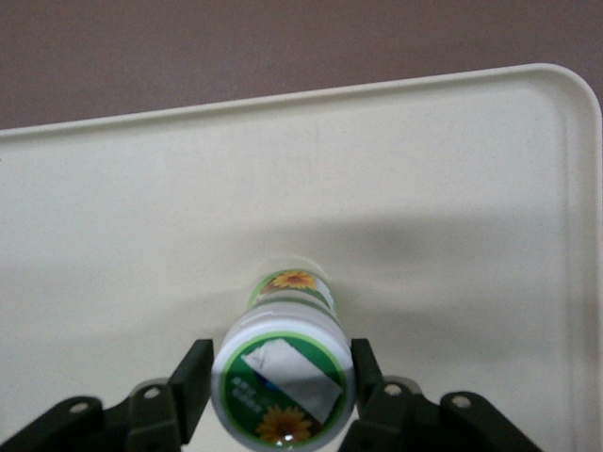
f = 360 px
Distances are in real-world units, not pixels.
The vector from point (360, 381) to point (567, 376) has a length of 0.177 meters.
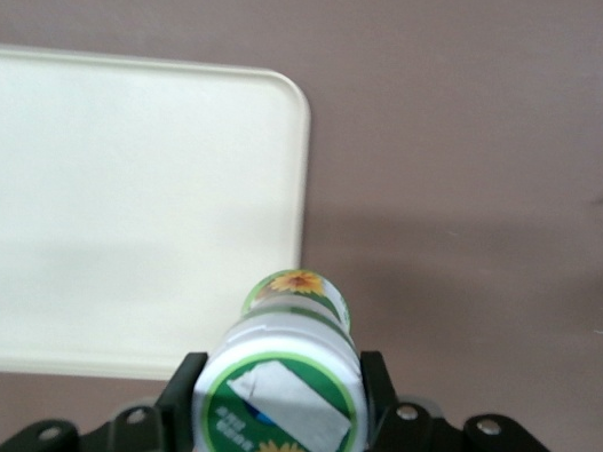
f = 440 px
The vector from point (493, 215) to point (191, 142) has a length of 0.264 meters.
